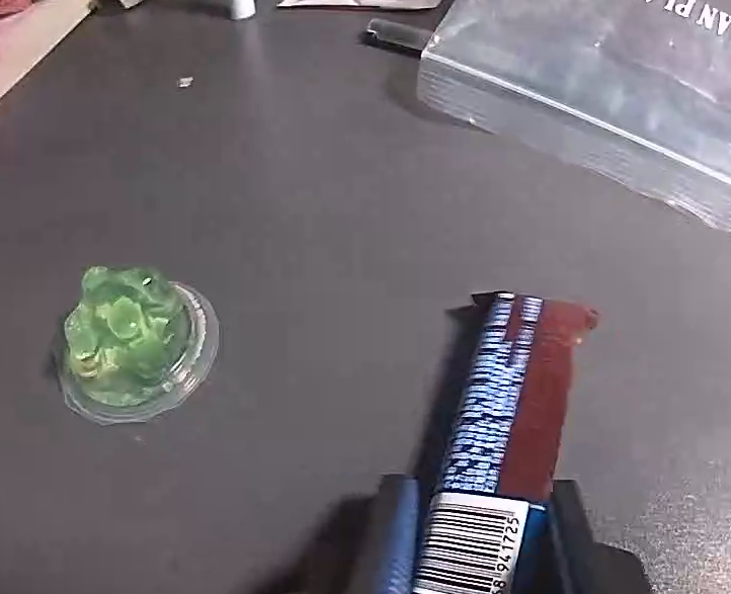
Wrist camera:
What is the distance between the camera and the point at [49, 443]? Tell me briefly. Roughly 151 millimetres from the viewpoint.
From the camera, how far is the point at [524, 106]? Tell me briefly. About 208 millimetres from the camera.
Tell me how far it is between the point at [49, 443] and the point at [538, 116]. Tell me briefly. About 187 millimetres apart.
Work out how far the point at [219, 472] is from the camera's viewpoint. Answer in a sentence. It's about 142 millimetres away.
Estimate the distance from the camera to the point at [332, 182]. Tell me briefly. Approximately 205 millimetres.
